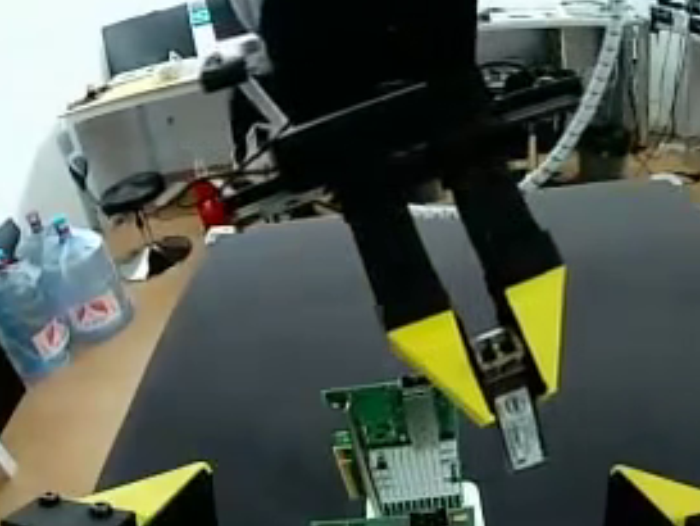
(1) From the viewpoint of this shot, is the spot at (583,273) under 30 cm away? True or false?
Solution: false
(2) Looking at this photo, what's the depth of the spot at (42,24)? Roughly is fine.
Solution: about 232 cm
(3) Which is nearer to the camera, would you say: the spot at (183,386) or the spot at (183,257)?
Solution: the spot at (183,386)
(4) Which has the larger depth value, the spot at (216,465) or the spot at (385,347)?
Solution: the spot at (385,347)
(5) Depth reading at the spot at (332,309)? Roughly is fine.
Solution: about 58 cm
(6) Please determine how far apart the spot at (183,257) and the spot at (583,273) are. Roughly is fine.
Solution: about 215 cm
